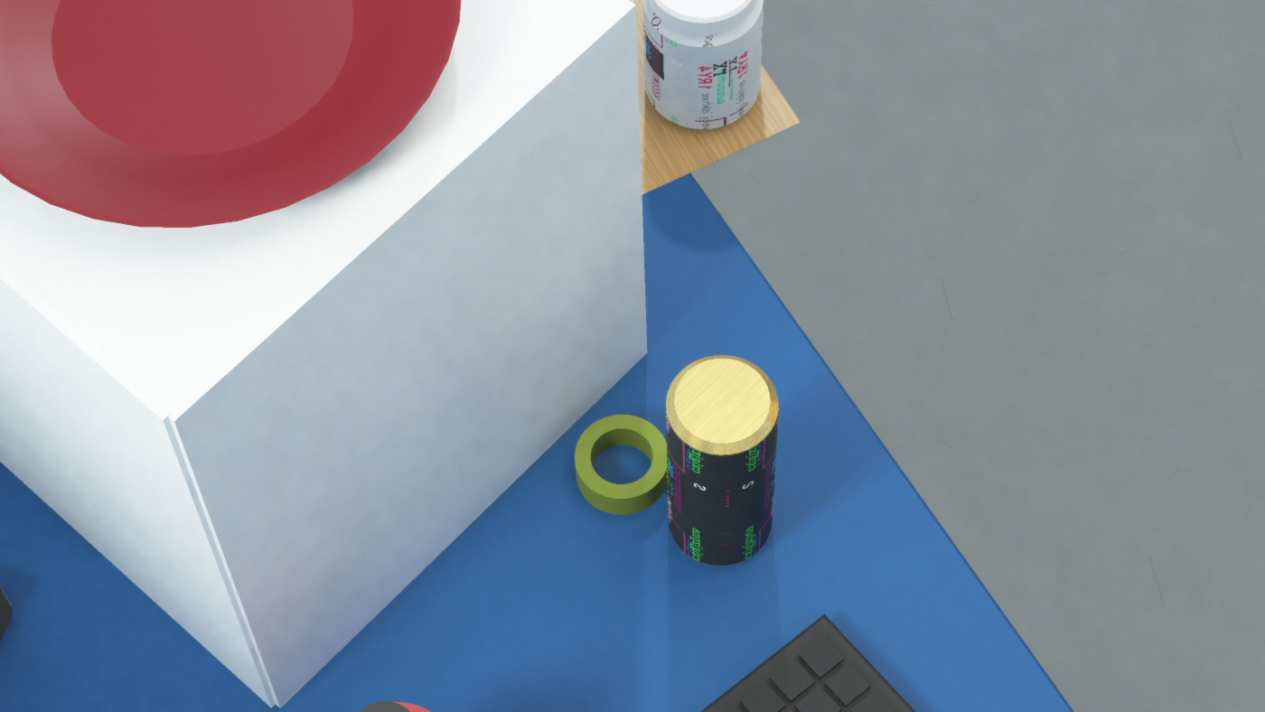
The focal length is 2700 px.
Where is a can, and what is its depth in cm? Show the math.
Position in the image: (721, 459)
Opposite edges: (667, 460), (774, 460)
Size in the image = 774 − 667 = 107 px
Physical size ≈ 5.1 cm
Distance = focal length × physical size ÷ size in the image = 2700 × 5.1 ÷ 107 = 128.7 cm
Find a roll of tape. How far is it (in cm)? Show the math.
Position in the image: (614, 436)
Opposite edges: (619, 415), (622, 514)
Size in the image = √((622 − 619)² + (514 − 415)²) = 99 px
Physical size ≈ 5.2 cm
Distance = focal length × physical size ÷ size in the image = 2700 × 5.2 ÷ 99 = 141.8 cm
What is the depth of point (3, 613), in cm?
135.0
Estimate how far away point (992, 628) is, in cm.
135.2
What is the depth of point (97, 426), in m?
1.17
